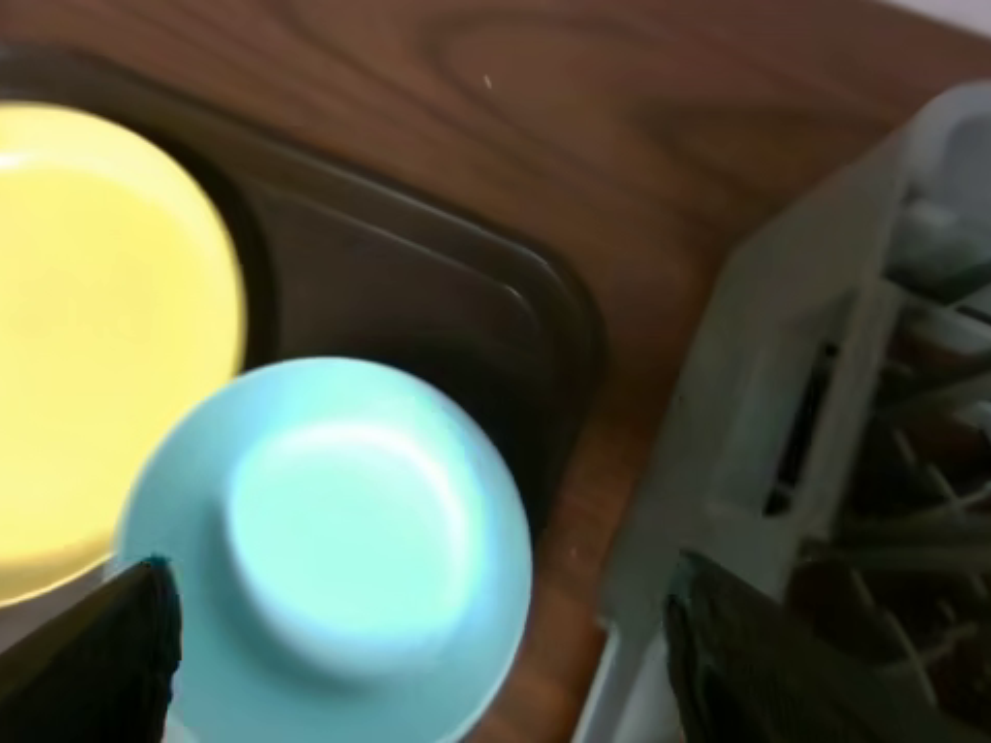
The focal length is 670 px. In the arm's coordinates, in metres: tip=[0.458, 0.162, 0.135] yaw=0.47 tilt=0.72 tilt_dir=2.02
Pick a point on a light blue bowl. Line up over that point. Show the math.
Light blue bowl: at (343, 525)
Where the gripper would land: (402, 590)
Offset right in the image ≈ -0.020 m
Offset up in the image ≈ 0.021 m
Image right, in the arm's axes = (cos(yaw), sin(yaw)) = (cos(0.47), sin(0.47)) = (0.892, 0.453)
Image up, in the arm's axes = (-sin(yaw), cos(yaw)) = (-0.453, 0.892)
Move = offset right · image right + offset up · image up = -0.020 · (0.892, 0.453) + 0.021 · (-0.453, 0.892) = (-0.027, 0.010) m
New position = tip + move = (0.458, 0.162) + (-0.027, 0.010) = (0.431, 0.172) m
Distance to move = √((-0.027)² + 0.010²) = 0.029 m
Already lined up (within 0.02 m)? 0.029 ≥ 0.02, so no
